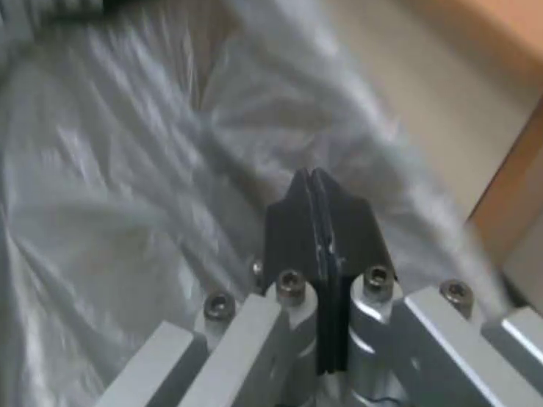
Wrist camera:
farther of point (x=500, y=69) and point (x=361, y=42)	point (x=361, y=42)
Euclidean distance point (x=450, y=116) to point (x=361, y=42)	3.6 inches
foreground pick, point (x=502, y=98) vs point (x=408, y=38)	point (x=502, y=98)
depth reading for point (x=437, y=57)	9.8 inches
